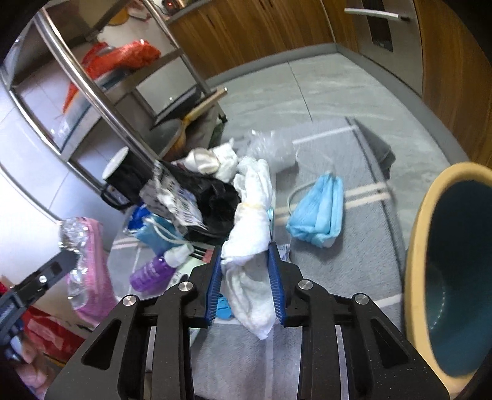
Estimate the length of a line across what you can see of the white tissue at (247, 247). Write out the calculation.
True size ≈ 2.7 cm
Opposite edges: (222, 248), (268, 247)
Size in the image = √((268 - 222)² + (248 - 247)²) = 46 px
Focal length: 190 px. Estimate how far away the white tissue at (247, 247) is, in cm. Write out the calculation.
Distance = focal length · true size / size in the image = 190 · 2.7 / 46 = 11.2 cm
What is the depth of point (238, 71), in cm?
130.8
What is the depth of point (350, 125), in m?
0.253
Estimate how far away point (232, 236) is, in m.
0.115
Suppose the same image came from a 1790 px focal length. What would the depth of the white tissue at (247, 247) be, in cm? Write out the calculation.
Distance = focal length · true size / size in the image = 1790 · 2.7 / 46 = 105.1 cm
